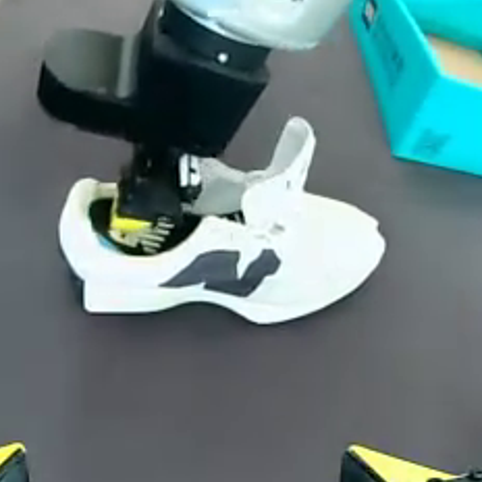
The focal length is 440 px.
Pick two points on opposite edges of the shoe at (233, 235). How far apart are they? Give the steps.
Real span ≈ 24.6 cm
Edge pixels: (81, 281), (345, 203)
Span in pixels = √((345 - 81)² + (281 - 203)²) = 275 px
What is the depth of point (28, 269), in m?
0.413
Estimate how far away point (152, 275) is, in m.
0.335
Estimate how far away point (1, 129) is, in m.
0.493
